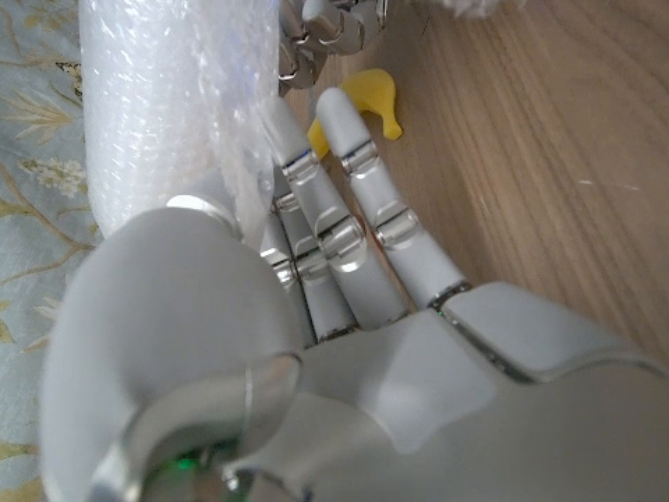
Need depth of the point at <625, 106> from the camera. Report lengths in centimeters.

About 16.6 centimeters

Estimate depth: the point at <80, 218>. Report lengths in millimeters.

About 452 millimeters

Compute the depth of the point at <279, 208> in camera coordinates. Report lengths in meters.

About 0.126 meters

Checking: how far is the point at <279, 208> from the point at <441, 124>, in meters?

About 0.187 meters

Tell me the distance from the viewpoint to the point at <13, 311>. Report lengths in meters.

About 0.342 meters

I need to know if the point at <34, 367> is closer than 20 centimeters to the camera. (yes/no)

No

